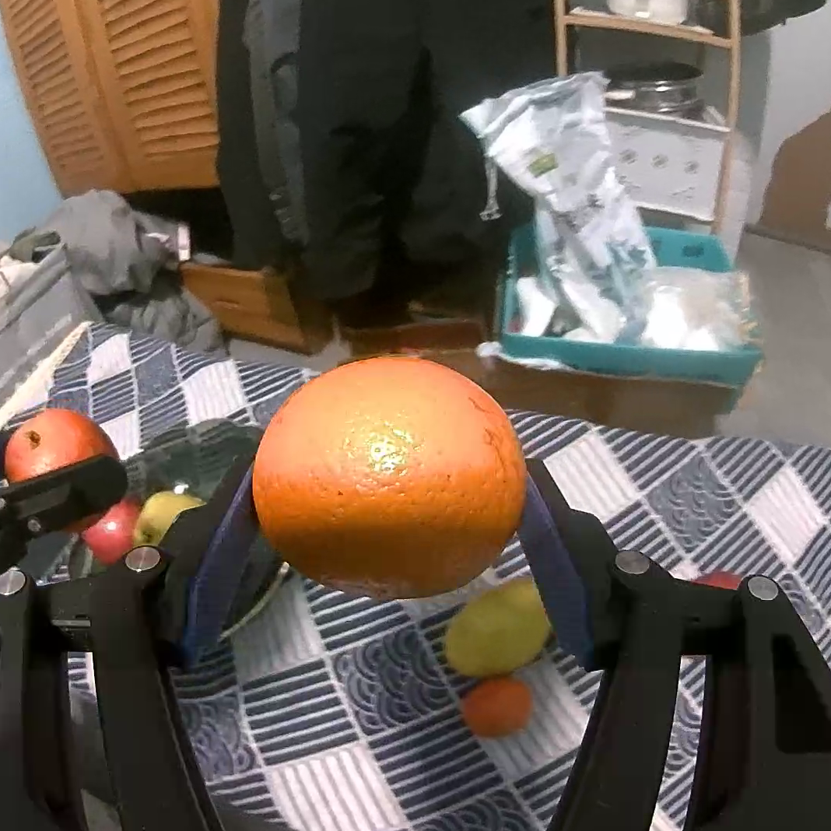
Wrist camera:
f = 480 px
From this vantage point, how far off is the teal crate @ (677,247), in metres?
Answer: 0.650 metres.
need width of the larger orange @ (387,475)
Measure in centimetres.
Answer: 5.9 centimetres.
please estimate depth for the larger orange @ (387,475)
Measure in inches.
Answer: 3.5 inches.
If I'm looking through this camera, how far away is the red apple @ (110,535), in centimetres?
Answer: 34.1 centimetres.
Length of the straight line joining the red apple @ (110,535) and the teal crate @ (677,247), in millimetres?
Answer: 826 millimetres.
